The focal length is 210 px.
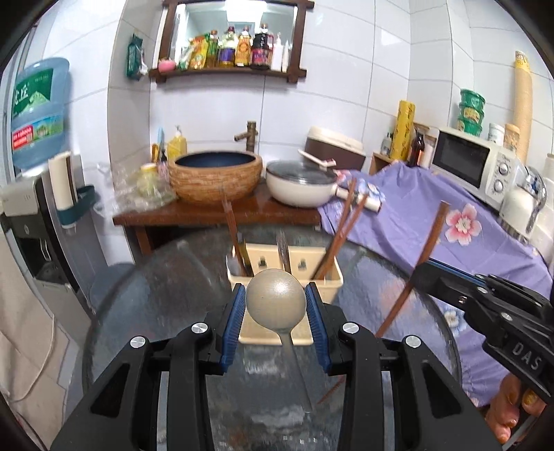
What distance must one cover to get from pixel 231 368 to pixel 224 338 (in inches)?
10.60

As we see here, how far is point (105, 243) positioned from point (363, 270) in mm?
1026

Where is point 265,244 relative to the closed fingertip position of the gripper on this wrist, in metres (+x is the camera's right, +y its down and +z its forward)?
(-0.030, -0.005, 0.456)

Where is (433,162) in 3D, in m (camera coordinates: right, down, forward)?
(0.768, -0.347, 0.787)

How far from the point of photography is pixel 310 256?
31.0 cm

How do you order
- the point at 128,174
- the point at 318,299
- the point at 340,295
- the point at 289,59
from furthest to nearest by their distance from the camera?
the point at 289,59
the point at 128,174
the point at 340,295
the point at 318,299

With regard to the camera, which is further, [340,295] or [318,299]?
[340,295]

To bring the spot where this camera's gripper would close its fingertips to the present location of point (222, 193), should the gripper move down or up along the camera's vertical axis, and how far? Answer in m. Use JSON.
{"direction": "up", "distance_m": 0.170}

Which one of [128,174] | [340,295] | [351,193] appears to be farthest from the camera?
[128,174]

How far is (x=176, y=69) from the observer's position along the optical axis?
673 mm

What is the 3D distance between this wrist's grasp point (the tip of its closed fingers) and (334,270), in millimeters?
170

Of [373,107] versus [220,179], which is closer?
[220,179]

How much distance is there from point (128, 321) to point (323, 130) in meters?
0.98

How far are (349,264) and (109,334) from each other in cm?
58.0

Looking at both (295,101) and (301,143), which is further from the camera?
(301,143)

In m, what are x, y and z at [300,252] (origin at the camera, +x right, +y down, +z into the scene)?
(0.035, 0.027, 0.307)

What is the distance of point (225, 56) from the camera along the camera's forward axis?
2.242ft

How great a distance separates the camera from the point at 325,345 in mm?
73

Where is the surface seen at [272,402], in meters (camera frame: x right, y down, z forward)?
(-0.006, 0.244, 0.237)

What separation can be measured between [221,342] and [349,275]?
1.556 feet

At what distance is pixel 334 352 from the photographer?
0.07 m

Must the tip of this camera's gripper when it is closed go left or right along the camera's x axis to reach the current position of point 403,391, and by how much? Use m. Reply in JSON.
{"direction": "right", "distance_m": 0.044}

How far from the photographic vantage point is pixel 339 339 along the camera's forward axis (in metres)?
0.07

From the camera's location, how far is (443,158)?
721mm

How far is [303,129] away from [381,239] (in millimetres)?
694

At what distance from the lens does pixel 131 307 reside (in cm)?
33.9

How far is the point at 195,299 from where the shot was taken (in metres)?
0.39
